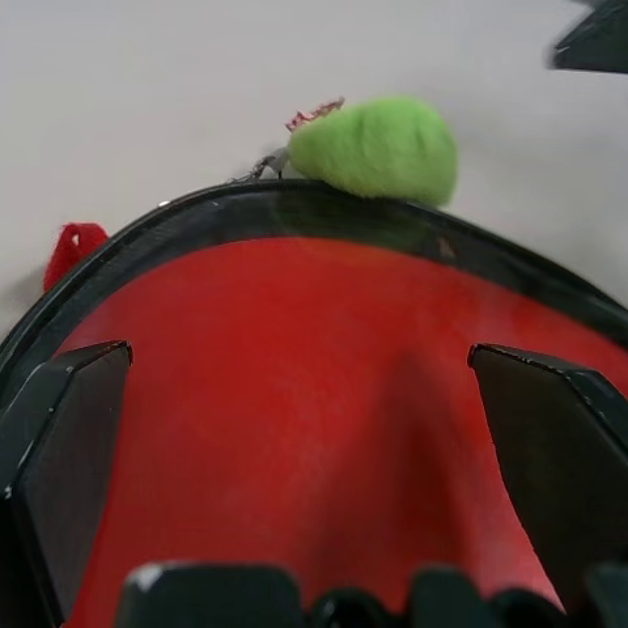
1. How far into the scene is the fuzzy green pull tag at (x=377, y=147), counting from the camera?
14.7 centimeters.
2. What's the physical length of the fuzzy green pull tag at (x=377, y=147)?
5.2 centimeters.
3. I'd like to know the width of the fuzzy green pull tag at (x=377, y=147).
2.8 centimeters.
